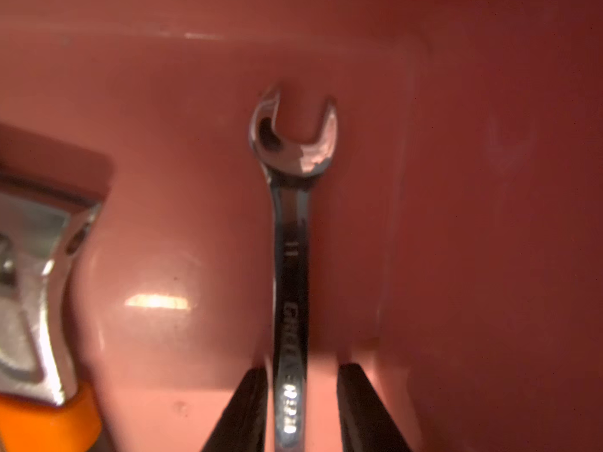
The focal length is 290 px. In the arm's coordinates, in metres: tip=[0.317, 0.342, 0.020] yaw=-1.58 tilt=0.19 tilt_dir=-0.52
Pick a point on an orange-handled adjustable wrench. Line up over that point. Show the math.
Orange-handled adjustable wrench: at (1, 284)
Spot straight below the gripper: (309, 399)
Offset right in the image ≈ -0.072 m
Offset up in the image ≈ 0.046 m
Image right, in the arm's axes = (cos(yaw), sin(yaw)) = (cos(-1.58), sin(-1.58)) = (-0.009, -1.000)
Image up, in the arm's axes = (-sin(yaw), cos(yaw)) = (1.000, -0.009)
Move = offset right * image right + offset up * image up = -0.072 * (-0.009, -1.000) + 0.046 * (1.000, -0.009) = (0.047, 0.072) m
New position = tip + move = (0.317, 0.342) + (0.047, 0.072) = (0.364, 0.414) m
Length of the move = sqrt(0.047^2 + 0.072^2) = 0.086 m
Lined up to begin with (within 0.02 m)? 0.086 >= 0.02, so no
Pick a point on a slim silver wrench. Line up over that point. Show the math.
Slim silver wrench: at (289, 248)
Spot straight below the gripper: (309, 399)
Offset right in the image ≈ -0.007 m
Offset up in the image ≈ 0.052 m
Image right, in the arm's axes = (cos(yaw), sin(yaw)) = (cos(-1.58), sin(-1.58)) = (-0.009, -1.000)
Image up, in the arm's axes = (-sin(yaw), cos(yaw)) = (1.000, -0.009)
Move = offset right * image right + offset up * image up = -0.007 * (-0.009, -1.000) + 0.052 * (1.000, -0.009) = (0.052, 0.007) m
New position = tip + move = (0.317, 0.342) + (0.052, 0.007) = (0.369, 0.349) m
Length of the move = sqrt(0.052^2 + 0.007^2) = 0.052 m
Lined up to begin with (within 0.02 m)? 0.052 >= 0.02, so no
